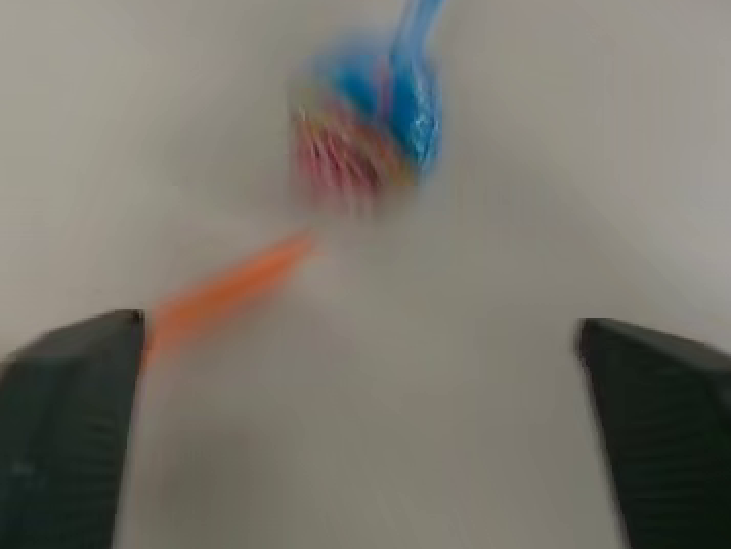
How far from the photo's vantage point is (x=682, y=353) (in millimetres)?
85

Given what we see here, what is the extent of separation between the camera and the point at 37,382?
0.073 metres

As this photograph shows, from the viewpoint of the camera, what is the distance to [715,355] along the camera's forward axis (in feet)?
0.273

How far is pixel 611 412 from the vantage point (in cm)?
9.7

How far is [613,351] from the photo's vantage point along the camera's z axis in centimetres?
9.8

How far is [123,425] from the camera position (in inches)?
3.66

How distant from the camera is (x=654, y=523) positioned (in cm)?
8.5

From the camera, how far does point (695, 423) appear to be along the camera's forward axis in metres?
0.078

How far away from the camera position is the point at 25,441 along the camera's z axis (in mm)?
66
